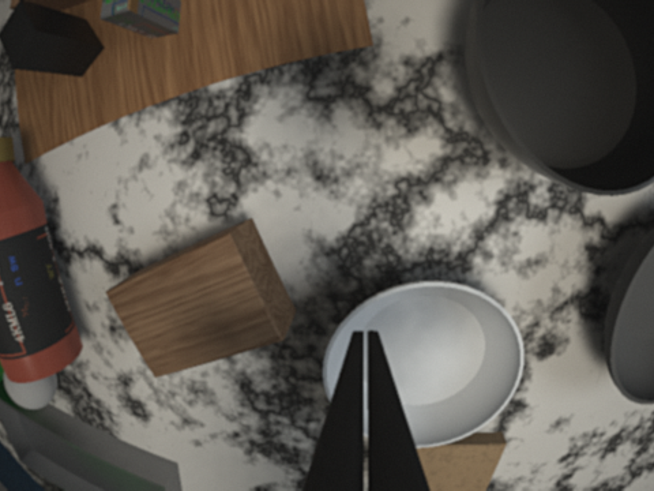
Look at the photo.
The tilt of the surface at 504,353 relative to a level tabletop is 55°.
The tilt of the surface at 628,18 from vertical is 13°.
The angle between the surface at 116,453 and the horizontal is 90°.
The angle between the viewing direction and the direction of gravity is 17°.
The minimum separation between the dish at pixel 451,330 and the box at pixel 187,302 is 18 millimetres.
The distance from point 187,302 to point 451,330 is 120 millimetres.
